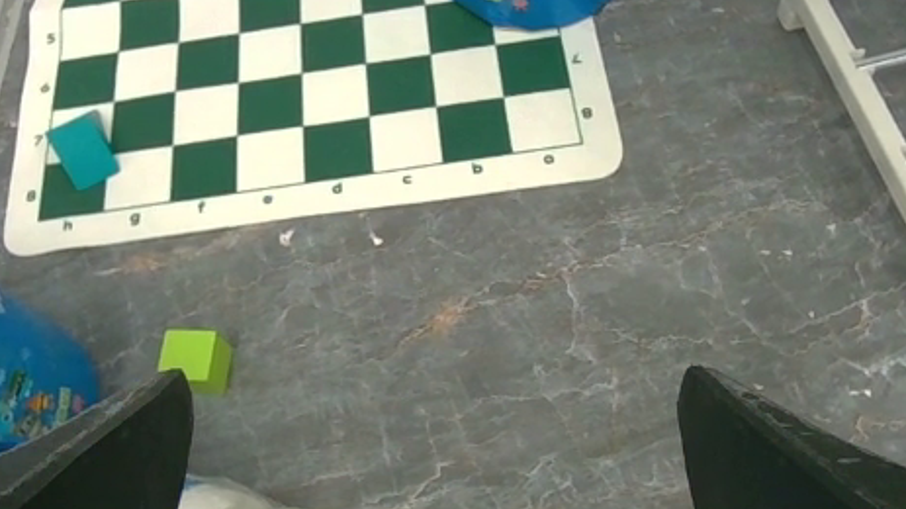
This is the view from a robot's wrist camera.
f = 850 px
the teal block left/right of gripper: Left.
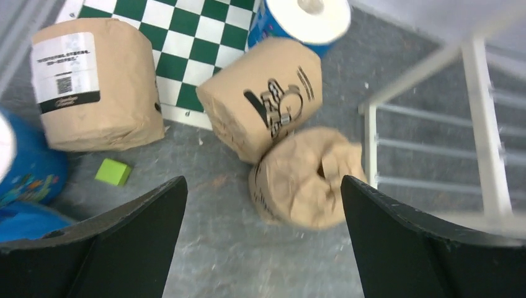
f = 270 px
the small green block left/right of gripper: Left.
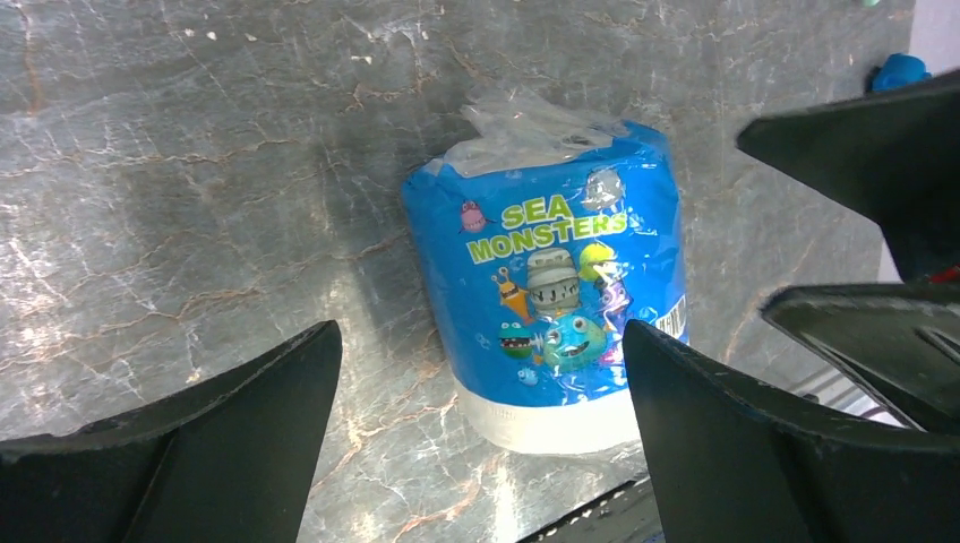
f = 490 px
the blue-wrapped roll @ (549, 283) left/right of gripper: Right.
